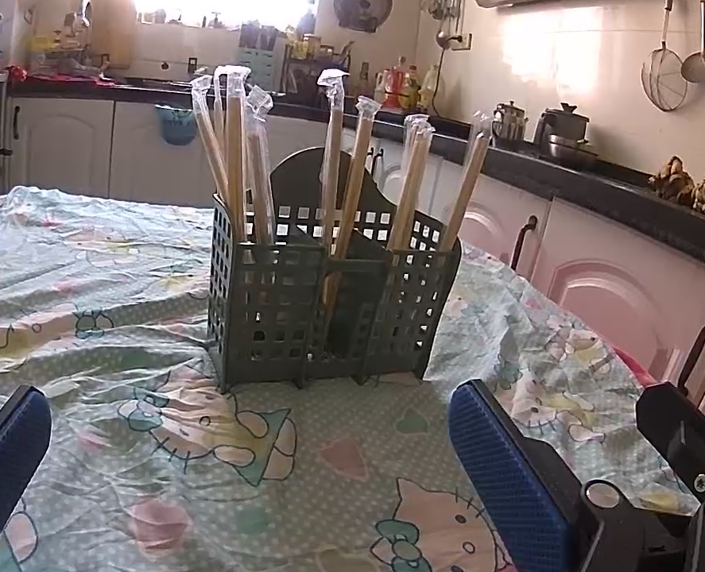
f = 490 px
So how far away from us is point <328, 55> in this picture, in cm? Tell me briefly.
Roughly 214.7 cm.
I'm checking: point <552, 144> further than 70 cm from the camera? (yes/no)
yes
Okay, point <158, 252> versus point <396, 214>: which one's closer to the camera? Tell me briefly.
Looks like point <396, 214>.
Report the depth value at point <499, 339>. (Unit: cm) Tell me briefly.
It's 48.1 cm away.
